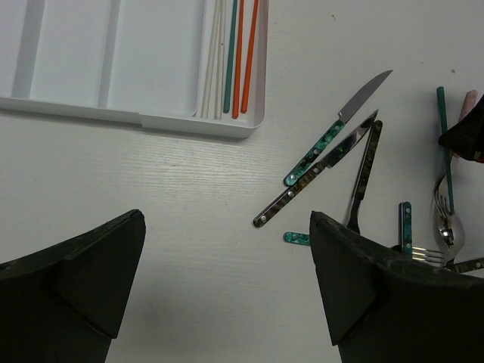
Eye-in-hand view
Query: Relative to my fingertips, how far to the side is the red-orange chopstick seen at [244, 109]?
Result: right by 1.4 cm
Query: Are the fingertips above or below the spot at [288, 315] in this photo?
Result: above
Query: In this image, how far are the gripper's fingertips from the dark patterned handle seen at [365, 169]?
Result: 29.4 cm
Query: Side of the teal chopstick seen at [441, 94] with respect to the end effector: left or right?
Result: right
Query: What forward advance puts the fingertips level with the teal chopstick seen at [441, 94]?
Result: 29.5 cm
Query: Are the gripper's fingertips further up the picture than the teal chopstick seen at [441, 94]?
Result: no
